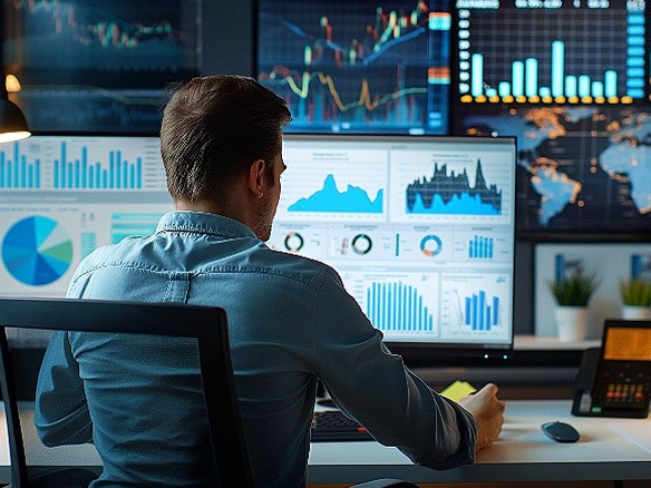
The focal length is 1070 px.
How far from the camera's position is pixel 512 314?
2.32m

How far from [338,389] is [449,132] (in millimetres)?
1452

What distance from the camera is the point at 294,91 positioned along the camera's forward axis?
9.44ft

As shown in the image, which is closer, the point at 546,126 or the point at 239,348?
the point at 239,348

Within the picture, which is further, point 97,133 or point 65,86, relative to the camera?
point 65,86

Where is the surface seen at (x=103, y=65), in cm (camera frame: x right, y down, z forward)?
(-68, -55, 330)

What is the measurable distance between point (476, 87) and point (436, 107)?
12 centimetres

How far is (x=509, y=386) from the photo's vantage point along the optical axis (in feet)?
9.22

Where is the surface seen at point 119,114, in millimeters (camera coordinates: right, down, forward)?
(-633, -400, 3309)

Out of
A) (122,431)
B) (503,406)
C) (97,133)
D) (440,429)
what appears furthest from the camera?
(97,133)

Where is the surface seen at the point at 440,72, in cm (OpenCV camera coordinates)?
(31, -46, 286)

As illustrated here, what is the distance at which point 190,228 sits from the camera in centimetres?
157

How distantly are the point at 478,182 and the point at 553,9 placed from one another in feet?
2.56

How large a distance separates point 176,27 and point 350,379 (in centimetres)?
205

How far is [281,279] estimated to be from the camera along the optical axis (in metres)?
1.47

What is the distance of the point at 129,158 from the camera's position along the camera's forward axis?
7.88 feet

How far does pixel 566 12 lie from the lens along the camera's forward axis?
9.38 ft

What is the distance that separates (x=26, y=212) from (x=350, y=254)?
0.73 m

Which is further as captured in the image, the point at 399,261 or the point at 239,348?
the point at 399,261

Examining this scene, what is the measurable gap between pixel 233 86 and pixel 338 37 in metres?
1.34

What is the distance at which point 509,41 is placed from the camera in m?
2.86

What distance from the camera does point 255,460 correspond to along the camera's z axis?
1474 mm

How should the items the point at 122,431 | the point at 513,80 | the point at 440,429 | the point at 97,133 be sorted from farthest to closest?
the point at 513,80 > the point at 97,133 > the point at 440,429 > the point at 122,431
